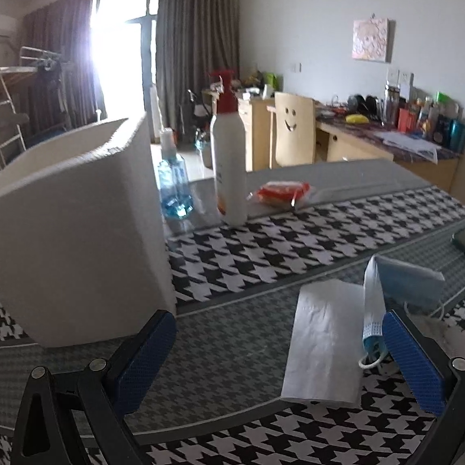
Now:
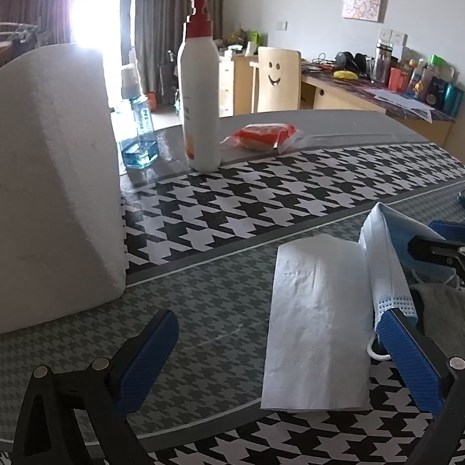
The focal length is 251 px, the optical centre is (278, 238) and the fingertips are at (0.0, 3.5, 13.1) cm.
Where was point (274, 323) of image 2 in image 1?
[294, 341]
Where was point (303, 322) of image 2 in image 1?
[314, 341]
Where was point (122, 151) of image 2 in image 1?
[161, 203]
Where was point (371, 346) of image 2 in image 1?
[361, 361]
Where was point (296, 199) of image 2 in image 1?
[308, 250]
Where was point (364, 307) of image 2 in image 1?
[358, 333]
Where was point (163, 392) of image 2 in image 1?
[205, 393]
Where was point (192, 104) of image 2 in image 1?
[224, 171]
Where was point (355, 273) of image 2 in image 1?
[356, 307]
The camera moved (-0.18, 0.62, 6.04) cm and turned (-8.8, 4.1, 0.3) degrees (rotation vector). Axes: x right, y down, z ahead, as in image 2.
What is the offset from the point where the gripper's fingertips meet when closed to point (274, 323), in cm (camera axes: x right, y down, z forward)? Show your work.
In image 1: (294, 341)
Lens distortion: too large to triangulate
Depth ≈ 13.9 cm
Right of the camera ≈ -0.2 cm
Down from the camera ≈ 4.9 cm
From the fingertips = (right, down, depth) - fingertips = (-0.2, 4.9, 13.9) - (0.0, 3.5, 13.1) = (-0.2, 1.4, 0.8) cm
Between the fingers? maybe
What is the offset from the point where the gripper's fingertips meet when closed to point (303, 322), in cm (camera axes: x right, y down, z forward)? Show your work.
In image 1: (314, 341)
Lens distortion: too large to triangulate
Depth ≈ 13.4 cm
Right of the camera ≈ 1.4 cm
Down from the camera ≈ 4.7 cm
From the fingertips = (right, down, depth) - fingertips = (1.4, 4.7, 13.4) - (0.0, 3.5, 13.1) = (1.4, 1.2, 0.3) cm
Between the fingers? maybe
